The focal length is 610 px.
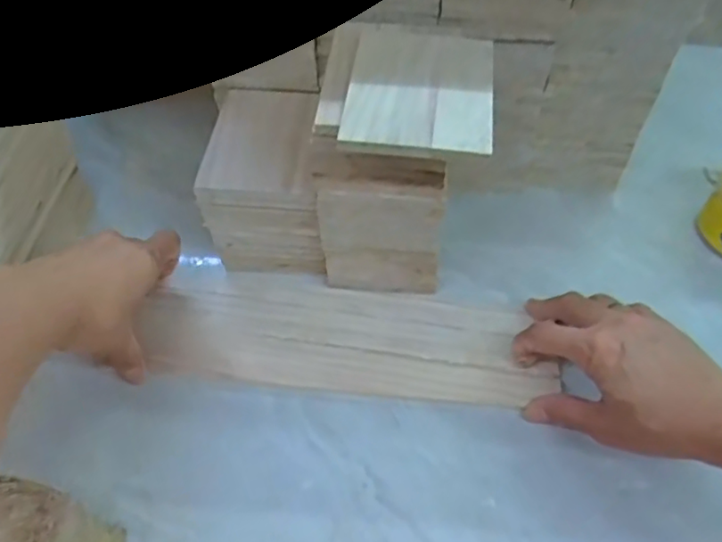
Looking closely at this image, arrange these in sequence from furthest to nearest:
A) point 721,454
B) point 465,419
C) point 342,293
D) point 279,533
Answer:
point 342,293, point 465,419, point 279,533, point 721,454

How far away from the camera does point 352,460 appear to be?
419 millimetres

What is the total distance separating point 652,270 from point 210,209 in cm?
36.7

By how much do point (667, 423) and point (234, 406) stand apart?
28.2cm

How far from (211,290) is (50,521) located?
222 millimetres

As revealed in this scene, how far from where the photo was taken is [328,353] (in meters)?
0.460

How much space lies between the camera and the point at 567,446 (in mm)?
425

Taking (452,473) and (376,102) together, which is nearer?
(376,102)

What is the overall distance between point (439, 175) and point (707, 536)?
0.287 meters

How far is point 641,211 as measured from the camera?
21.48 inches

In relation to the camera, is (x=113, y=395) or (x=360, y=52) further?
(x=113, y=395)

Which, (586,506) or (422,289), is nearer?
(586,506)

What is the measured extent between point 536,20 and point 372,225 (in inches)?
7.19

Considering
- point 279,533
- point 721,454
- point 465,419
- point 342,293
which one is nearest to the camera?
point 721,454

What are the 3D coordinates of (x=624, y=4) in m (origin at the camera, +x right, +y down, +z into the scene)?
(0.184, -0.186, 0.426)

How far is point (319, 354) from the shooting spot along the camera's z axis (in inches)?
18.11

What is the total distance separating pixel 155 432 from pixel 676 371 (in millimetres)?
345

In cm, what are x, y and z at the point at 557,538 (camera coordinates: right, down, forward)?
(12.5, 17.1, 38.9)

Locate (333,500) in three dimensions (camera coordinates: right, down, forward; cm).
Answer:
(-1.8, 15.1, 40.2)

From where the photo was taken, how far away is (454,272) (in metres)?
0.512

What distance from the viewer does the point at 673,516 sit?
15.62 inches

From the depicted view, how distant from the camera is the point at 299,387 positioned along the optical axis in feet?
1.473

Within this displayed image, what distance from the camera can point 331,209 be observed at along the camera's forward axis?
42.5 cm
